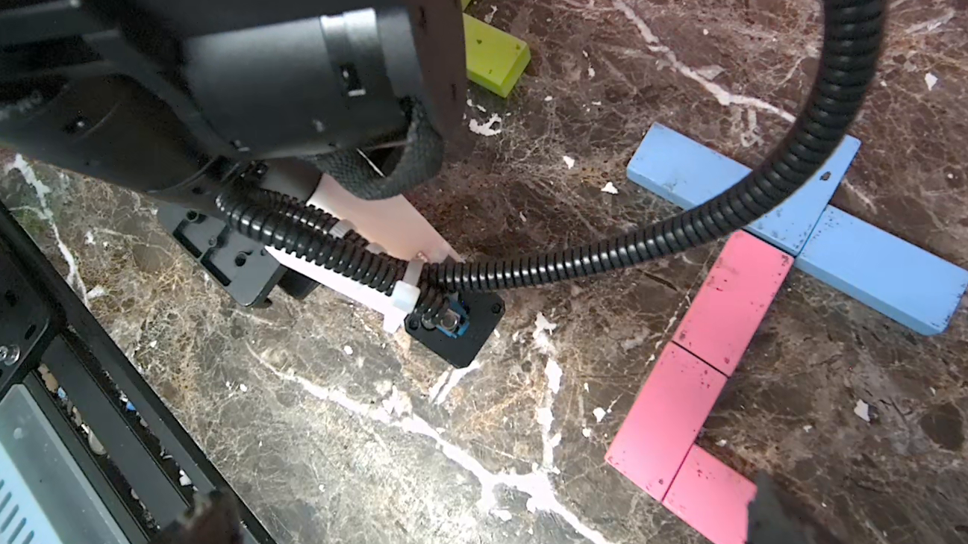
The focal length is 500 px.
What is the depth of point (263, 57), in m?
0.104
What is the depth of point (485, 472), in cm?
25.8
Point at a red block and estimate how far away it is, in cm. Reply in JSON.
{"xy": [712, 495], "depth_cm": 21.8}
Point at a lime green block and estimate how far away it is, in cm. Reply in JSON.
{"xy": [498, 54], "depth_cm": 30.4}
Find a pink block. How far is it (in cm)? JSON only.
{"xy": [742, 283], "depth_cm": 23.7}
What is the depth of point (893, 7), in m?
0.266
